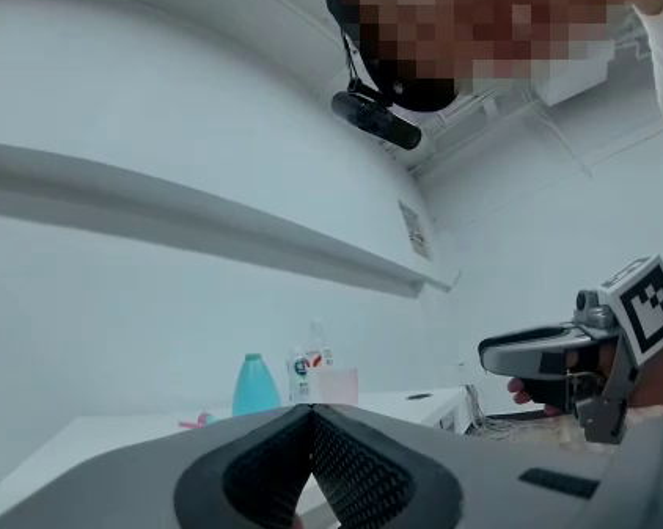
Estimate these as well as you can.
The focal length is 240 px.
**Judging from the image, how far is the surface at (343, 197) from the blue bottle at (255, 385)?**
1.33m

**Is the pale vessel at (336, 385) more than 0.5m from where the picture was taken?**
no

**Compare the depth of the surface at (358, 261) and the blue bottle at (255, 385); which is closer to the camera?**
the blue bottle at (255, 385)

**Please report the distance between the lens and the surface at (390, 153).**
2.75m

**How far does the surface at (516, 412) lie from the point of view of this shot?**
1.73m

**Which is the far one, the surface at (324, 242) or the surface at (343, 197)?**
the surface at (343, 197)

